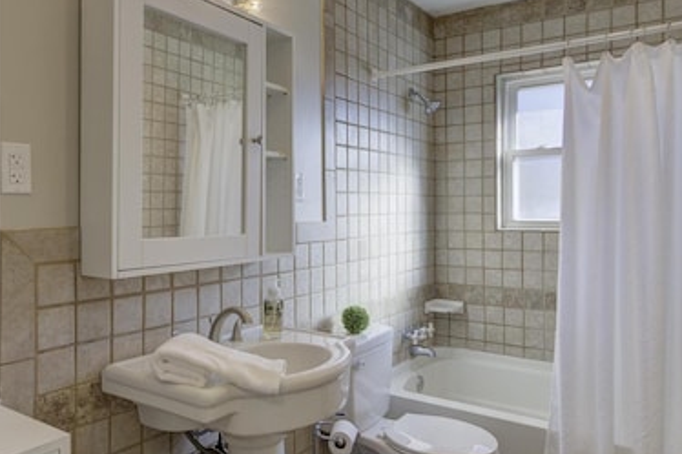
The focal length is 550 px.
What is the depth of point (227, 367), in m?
1.288
